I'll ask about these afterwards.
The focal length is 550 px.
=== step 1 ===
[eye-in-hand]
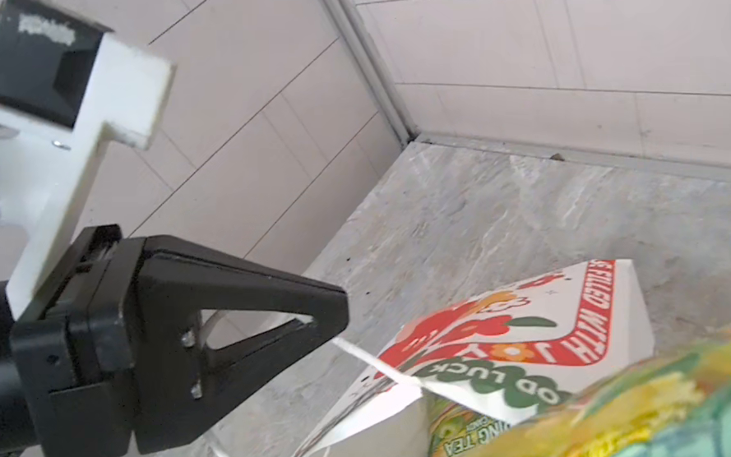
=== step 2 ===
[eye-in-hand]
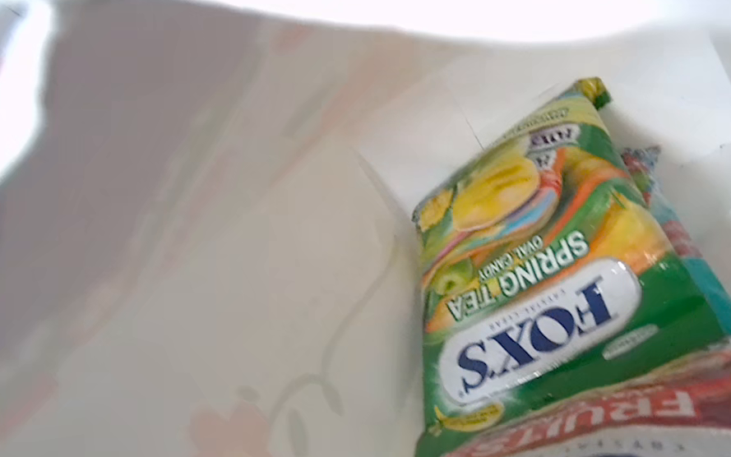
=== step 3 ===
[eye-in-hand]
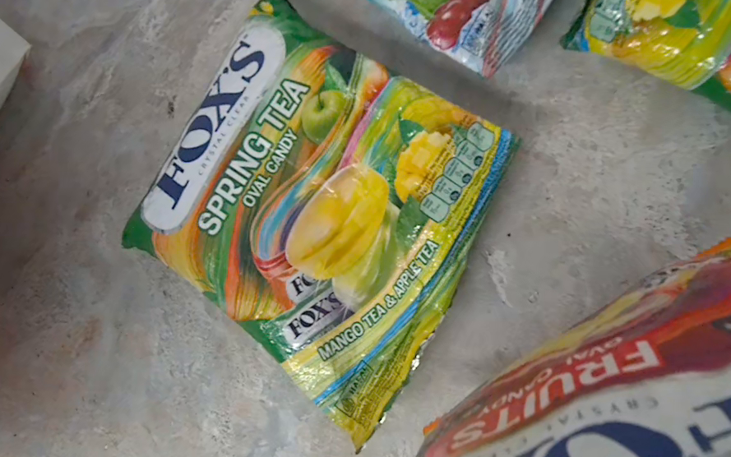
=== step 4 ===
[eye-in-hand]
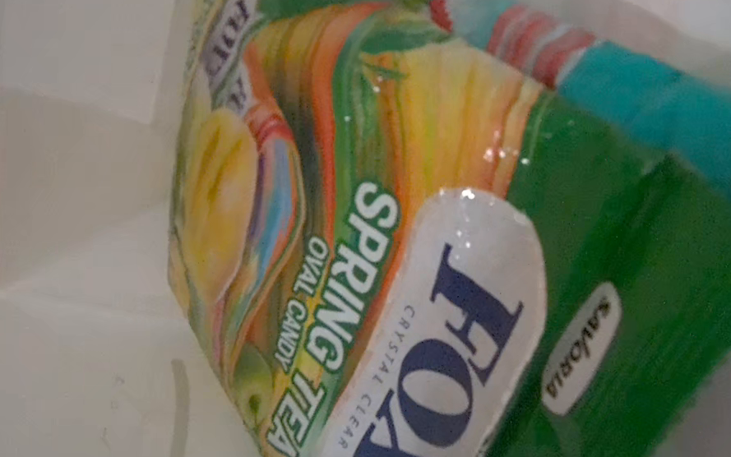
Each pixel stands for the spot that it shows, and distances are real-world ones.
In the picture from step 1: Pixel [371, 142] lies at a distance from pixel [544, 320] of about 62.4 cm.
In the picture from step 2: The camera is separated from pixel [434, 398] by 23.4 cm.
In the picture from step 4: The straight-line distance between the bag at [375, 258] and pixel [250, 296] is 4.7 cm.
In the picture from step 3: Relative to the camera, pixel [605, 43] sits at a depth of 21.3 cm.
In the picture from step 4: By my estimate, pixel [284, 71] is 13.0 cm from the camera.
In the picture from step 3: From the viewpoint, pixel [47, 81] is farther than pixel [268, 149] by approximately 9.9 cm.
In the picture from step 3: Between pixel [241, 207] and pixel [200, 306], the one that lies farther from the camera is pixel [200, 306].
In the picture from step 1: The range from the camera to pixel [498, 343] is 27.5 cm.
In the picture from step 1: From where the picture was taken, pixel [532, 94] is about 66.9 cm away.
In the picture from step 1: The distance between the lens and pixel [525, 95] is 68.0 cm.
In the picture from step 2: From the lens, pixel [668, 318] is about 18.0 cm away.
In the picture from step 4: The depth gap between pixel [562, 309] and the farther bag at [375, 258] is 2.5 cm.
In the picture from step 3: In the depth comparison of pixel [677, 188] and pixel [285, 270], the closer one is pixel [677, 188].
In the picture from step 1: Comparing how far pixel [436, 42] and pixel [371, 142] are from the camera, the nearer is pixel [436, 42].
